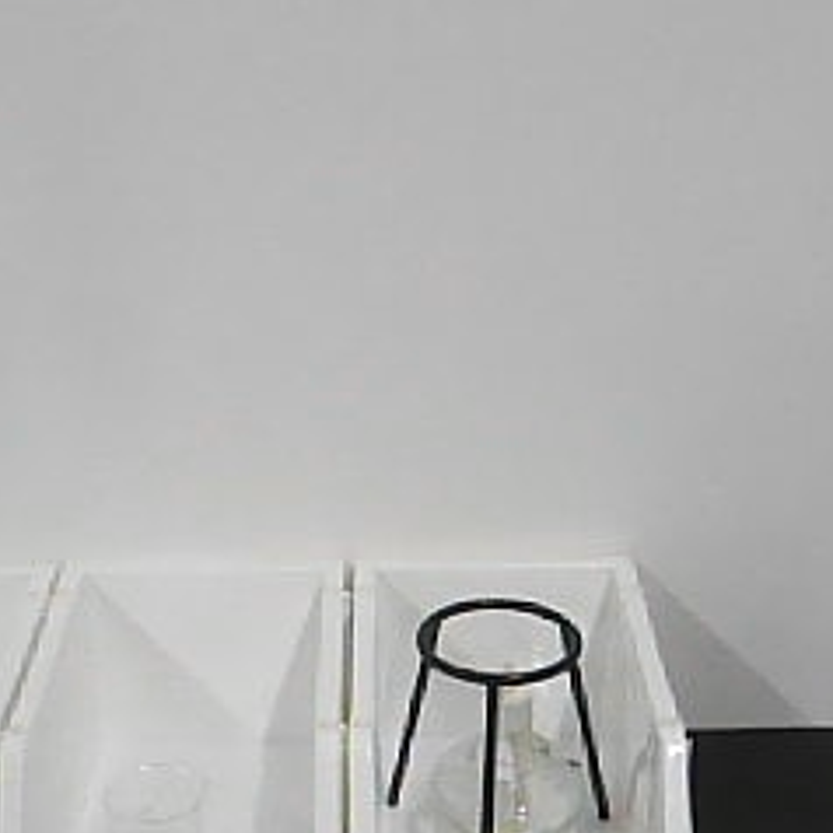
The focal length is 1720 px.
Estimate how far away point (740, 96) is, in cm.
85.3
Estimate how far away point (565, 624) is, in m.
0.95
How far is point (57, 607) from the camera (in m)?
0.91
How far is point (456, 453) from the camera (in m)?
0.93
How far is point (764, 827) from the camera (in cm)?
91.1
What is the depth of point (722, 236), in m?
0.88
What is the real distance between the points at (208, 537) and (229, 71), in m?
0.25
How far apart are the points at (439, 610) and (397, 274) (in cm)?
18.6
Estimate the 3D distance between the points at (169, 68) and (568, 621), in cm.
35.8
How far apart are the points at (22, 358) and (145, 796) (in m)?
0.24
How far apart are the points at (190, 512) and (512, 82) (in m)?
0.28
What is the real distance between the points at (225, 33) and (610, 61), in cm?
18.8
